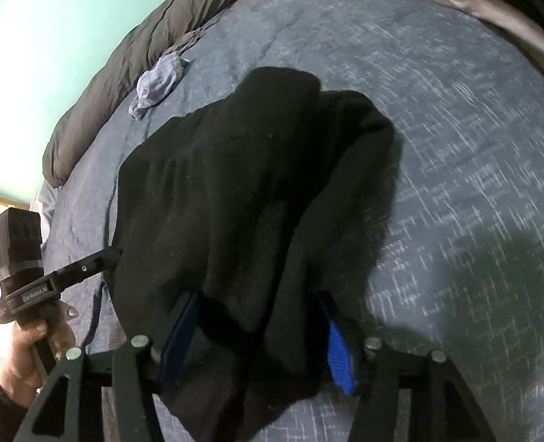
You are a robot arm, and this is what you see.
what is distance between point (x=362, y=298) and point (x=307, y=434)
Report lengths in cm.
8
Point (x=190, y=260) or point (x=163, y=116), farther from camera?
point (x=163, y=116)
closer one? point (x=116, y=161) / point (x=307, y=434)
point (x=307, y=434)
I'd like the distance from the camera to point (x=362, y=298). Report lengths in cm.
11
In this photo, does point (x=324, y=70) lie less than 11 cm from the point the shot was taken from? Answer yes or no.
no
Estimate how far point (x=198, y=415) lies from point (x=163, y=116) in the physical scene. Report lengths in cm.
46
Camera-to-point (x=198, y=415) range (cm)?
10
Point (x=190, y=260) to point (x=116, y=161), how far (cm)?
50
